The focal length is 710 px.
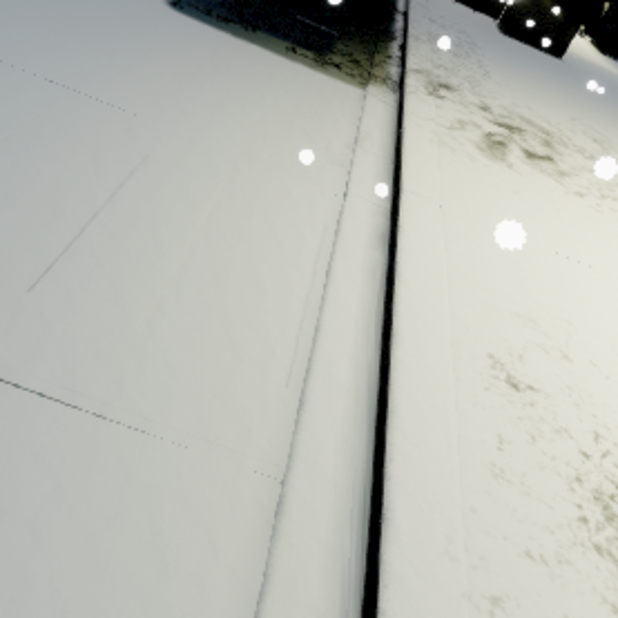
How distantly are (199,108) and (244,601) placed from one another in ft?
14.6

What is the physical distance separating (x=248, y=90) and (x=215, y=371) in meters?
4.04

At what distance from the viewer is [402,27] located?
1128 cm

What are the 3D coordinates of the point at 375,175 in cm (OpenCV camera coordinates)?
(61, -121, 624)

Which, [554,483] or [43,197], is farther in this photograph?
[43,197]

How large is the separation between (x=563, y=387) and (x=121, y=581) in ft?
9.00

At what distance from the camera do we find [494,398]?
3.93 meters

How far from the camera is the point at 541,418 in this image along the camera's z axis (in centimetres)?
395

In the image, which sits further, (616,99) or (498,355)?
(616,99)

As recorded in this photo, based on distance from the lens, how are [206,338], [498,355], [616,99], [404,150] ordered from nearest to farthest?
[206,338] < [498,355] < [404,150] < [616,99]

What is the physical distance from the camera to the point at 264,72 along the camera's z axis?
7500 millimetres

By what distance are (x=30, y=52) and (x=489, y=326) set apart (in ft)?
14.1

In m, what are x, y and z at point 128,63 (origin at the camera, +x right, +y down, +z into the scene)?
(-1.61, -2.24, 6.39)

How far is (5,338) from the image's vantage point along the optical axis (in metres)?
3.43

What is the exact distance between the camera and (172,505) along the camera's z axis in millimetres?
3061

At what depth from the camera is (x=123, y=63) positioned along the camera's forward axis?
20.9 ft

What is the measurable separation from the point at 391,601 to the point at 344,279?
2.35m

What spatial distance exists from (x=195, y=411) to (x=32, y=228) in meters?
1.52

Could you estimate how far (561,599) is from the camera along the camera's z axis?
3.02 m

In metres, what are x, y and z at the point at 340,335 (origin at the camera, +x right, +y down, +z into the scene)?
(0.20, 0.14, 4.20)

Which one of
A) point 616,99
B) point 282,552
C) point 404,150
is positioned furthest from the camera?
point 616,99

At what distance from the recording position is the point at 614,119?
1082cm

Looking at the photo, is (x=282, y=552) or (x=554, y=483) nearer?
(x=282, y=552)
